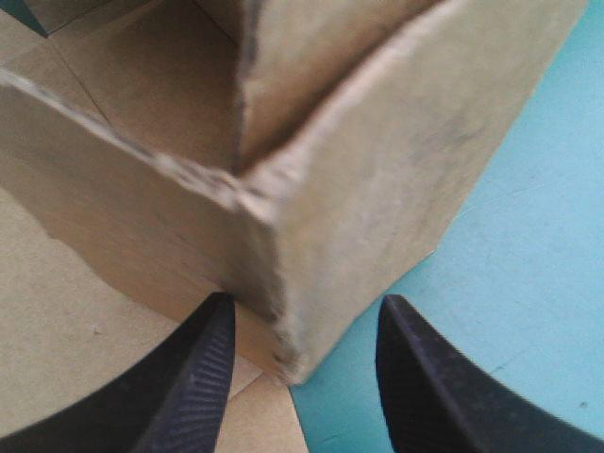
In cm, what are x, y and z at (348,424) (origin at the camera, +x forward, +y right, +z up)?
(21.6, 2.2, -10.1)

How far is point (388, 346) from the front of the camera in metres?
0.107

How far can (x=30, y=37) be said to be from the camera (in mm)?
307

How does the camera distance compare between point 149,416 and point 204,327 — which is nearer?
point 149,416

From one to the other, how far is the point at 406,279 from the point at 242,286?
0.146 m

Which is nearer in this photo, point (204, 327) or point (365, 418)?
point (204, 327)

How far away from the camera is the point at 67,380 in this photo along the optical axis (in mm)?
230

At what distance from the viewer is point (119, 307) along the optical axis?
243 mm

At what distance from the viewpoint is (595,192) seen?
255 millimetres

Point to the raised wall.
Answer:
(377, 170)

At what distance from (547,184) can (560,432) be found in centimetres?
22.2

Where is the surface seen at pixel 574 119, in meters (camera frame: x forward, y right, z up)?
(0.274, 0.159, 0.050)

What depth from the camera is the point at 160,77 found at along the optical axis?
0.287m

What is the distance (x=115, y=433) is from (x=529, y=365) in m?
0.212

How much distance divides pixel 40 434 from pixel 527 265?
23.4 centimetres

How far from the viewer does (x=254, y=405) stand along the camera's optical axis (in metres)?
0.221

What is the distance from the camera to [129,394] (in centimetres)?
7.3
